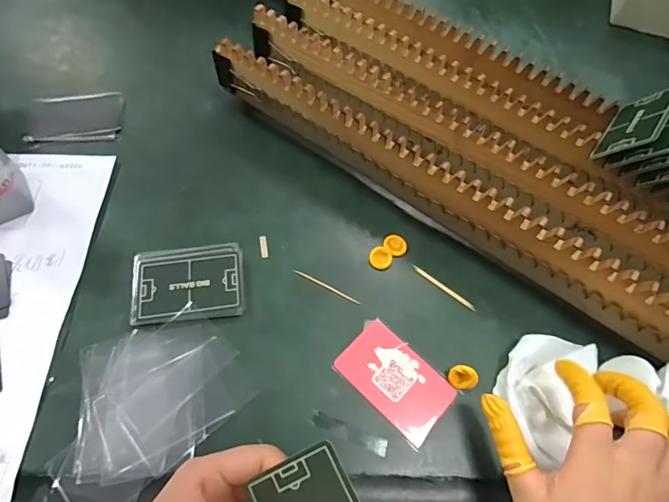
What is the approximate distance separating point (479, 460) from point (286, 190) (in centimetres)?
27.9

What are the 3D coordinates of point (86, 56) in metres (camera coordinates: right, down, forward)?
(-0.281, -0.221, 0.484)

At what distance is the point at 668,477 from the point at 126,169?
1.573 feet

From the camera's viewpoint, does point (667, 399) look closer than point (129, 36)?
Yes

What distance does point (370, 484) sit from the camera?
303 millimetres

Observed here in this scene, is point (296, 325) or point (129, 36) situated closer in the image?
point (296, 325)

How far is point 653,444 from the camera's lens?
25.7 centimetres

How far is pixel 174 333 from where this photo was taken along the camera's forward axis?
1.110 ft

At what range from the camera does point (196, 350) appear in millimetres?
335

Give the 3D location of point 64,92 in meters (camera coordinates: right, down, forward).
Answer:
(-0.290, -0.170, 0.458)

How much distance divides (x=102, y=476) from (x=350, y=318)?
20.6 cm

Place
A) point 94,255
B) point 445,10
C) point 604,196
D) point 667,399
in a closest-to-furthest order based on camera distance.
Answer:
1. point 667,399
2. point 604,196
3. point 94,255
4. point 445,10

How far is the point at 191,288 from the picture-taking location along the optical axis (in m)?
0.352

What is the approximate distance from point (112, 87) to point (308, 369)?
1.228 ft

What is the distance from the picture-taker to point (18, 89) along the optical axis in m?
0.456

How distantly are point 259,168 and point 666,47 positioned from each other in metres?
0.537

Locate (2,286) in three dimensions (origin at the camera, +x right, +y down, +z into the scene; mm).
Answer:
(-271, 29, 348)

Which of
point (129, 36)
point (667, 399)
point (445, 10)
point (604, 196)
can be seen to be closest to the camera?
point (667, 399)

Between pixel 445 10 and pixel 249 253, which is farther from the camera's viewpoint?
pixel 445 10

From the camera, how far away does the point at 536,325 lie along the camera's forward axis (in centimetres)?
35.9

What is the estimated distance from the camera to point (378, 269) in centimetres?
37.7

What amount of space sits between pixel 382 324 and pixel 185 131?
0.912ft

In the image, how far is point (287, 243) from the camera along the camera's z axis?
386 mm
